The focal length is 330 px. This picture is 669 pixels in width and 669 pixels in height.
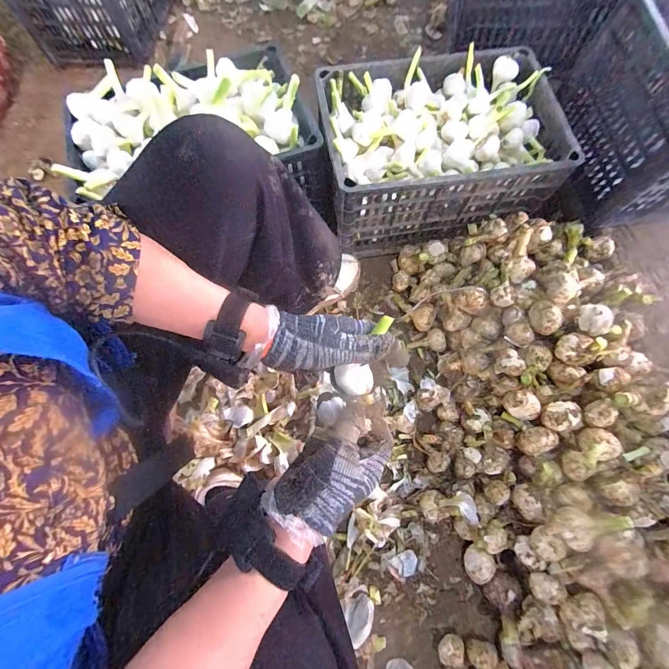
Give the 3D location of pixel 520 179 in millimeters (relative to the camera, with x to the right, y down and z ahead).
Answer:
(341, -284, 603)

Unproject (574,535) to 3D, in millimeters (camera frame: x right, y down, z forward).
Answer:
(339, 284, 467)

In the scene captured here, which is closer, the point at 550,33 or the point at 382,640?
the point at 382,640

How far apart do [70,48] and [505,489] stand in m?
1.555

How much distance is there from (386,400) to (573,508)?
1.068ft

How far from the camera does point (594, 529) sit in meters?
0.462

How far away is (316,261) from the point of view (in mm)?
527

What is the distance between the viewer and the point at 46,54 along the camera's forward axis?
956mm

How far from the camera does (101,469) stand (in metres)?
0.239

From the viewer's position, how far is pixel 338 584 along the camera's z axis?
559 millimetres

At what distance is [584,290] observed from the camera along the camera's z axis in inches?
24.30

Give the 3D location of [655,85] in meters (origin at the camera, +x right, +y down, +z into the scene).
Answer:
(0.483, -0.374, 0.496)

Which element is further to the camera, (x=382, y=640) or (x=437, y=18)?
(x=437, y=18)

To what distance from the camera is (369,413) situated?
0.317 m

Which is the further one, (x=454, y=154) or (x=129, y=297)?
(x=454, y=154)

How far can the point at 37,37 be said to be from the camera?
36.20 inches

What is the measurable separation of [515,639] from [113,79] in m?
1.181

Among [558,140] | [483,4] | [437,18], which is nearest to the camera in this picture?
[558,140]

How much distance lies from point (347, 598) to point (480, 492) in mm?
294

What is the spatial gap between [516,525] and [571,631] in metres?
0.139

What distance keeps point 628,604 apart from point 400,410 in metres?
0.388

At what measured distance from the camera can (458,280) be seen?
25.93 inches

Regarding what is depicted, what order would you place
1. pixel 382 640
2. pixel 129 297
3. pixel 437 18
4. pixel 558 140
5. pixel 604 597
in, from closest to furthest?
1. pixel 129 297
2. pixel 604 597
3. pixel 382 640
4. pixel 558 140
5. pixel 437 18
